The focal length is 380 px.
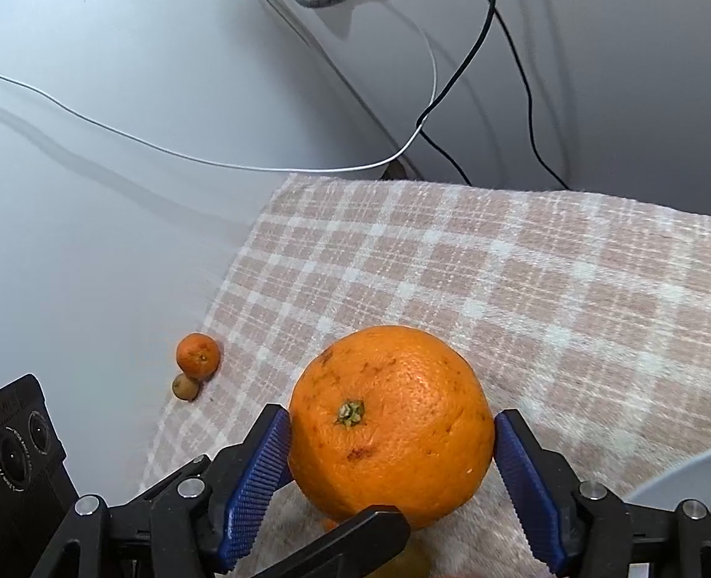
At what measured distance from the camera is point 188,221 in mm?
345

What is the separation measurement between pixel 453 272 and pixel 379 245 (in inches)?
2.63

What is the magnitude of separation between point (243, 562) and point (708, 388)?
0.959 feet

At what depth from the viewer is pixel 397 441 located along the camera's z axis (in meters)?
0.098

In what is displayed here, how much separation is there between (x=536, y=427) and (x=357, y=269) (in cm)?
16.1

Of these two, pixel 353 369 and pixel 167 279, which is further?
pixel 167 279

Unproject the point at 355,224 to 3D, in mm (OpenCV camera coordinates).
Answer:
(0, -49, 290)

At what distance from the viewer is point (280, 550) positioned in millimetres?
194

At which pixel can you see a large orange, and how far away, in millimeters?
(392, 427), 99 millimeters

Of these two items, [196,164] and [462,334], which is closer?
[462,334]

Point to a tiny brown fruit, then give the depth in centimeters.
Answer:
[186, 387], 30.8 centimeters

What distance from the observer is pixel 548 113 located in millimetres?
316

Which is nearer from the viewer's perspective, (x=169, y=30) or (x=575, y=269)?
(x=575, y=269)

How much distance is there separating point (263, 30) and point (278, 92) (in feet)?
0.258

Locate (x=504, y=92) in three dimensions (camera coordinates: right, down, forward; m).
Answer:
(0.144, -0.200, 0.323)

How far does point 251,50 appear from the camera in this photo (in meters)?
0.338

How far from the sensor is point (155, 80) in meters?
0.281

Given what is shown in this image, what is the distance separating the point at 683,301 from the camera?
5.15 inches

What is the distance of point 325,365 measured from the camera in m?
0.120

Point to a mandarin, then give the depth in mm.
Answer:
(198, 354), 301 mm
